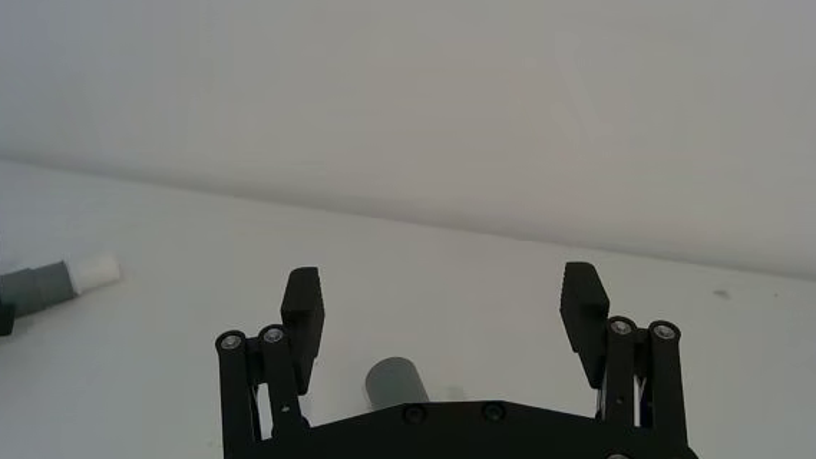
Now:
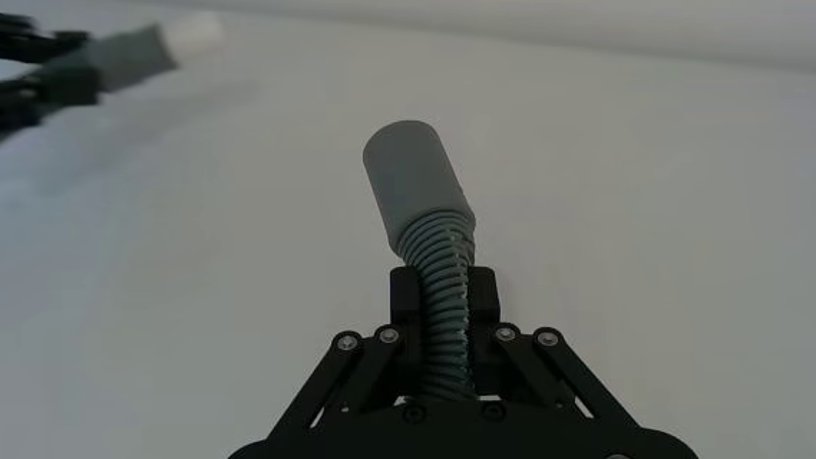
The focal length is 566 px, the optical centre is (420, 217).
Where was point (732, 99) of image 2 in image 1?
[539, 270]
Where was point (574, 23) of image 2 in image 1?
[426, 208]
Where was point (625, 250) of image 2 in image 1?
[461, 381]
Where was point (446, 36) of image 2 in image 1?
[323, 210]
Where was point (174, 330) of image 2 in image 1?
[48, 458]
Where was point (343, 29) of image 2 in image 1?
[234, 198]
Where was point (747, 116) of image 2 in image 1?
[550, 283]
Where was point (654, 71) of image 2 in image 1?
[485, 247]
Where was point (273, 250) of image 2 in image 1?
[157, 382]
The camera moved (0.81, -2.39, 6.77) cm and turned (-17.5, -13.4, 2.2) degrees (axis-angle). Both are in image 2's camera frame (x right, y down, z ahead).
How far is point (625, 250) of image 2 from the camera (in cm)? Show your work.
Same point in image 1: (461, 381)
Lens distortion: small
Without the rotation = (461, 381) rotated by (17.5, 13.4, -2.2) degrees = (599, 202)
Shift in y = 202 - 250 = -48 px
Pixels from centre = 202 - 217 = -15 px
Depth = (focal length * move down - pixels from centre * move ahead) / shift = (566 * (-2.39) - (-15) * 6.77) / (-48) = (-1352.74 - (-101.55)) / (-48) = -1251.19 / (-48) = 26.1 cm
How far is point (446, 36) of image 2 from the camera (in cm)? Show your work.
Same point in image 1: (323, 210)
Lens distortion: small
Without the rotation = (323, 210) rotated by (17.5, 13.4, -2.2) degrees = (452, 33)
Shift in x = 452 - 446 = 6 px, too small to triangulate
Depth: about 40.1 cm
